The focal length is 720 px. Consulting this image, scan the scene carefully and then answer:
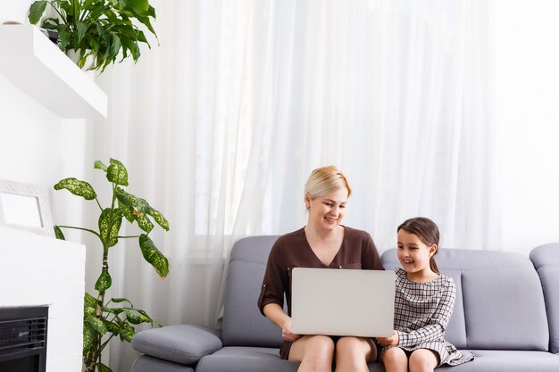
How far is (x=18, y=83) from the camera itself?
2629 mm

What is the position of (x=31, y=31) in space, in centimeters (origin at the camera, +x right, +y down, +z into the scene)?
(-76, -48, 222)

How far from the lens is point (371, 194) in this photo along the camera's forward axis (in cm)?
371

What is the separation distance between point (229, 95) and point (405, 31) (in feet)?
3.23

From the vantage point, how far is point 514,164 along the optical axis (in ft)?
12.6

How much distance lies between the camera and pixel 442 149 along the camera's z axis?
376cm

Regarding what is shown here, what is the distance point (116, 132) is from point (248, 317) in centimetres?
119

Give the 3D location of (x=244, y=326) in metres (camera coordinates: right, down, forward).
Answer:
(-0.16, 0.64, 3.31)

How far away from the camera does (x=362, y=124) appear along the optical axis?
12.3 feet

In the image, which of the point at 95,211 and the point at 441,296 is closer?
the point at 441,296

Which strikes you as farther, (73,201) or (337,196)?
(73,201)

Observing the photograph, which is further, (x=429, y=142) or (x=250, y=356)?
(x=429, y=142)

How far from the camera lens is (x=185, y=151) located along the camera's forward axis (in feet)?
12.2

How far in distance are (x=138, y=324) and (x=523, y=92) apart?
2.33 m

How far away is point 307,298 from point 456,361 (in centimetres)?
73

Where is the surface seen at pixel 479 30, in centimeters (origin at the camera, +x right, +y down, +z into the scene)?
(104, -81, 376)

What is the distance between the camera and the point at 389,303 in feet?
7.91

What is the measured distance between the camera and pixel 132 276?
372 cm

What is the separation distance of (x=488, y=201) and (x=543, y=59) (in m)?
0.85

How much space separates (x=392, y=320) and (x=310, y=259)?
502 millimetres

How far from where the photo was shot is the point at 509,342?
3252mm
